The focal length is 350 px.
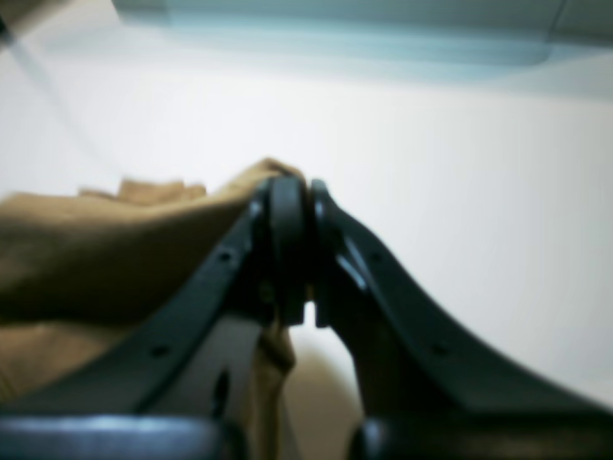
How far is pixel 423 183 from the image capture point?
0.305 metres

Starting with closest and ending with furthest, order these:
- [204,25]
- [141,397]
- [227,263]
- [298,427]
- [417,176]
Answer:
[141,397]
[227,263]
[298,427]
[417,176]
[204,25]

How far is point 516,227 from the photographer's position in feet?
0.894

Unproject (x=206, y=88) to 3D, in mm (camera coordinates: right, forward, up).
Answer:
(-118, 414, 168)

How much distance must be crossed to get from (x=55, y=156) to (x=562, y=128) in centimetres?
50.6

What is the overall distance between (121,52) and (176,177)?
11.59 inches

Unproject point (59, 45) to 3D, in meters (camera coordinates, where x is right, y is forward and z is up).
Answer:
(-0.367, 0.513, 0.274)

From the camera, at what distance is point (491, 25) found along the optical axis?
0.433m

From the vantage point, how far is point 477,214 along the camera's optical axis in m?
0.282

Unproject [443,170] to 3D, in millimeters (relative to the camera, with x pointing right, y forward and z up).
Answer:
(122, 313, 53)

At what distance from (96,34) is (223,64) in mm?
248

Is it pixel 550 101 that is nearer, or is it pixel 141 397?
pixel 141 397

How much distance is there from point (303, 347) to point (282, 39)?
1.388 feet

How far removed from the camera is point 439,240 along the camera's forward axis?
26.9 centimetres

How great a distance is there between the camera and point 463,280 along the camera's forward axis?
0.813 feet

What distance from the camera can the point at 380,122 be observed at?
0.359 m

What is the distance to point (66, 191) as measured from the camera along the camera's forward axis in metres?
0.318

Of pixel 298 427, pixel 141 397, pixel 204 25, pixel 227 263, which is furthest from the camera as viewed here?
pixel 204 25

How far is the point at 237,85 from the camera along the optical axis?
41.5 centimetres

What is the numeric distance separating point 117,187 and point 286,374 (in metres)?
0.230

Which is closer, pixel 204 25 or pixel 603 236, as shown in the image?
pixel 603 236

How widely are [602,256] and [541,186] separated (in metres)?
0.073
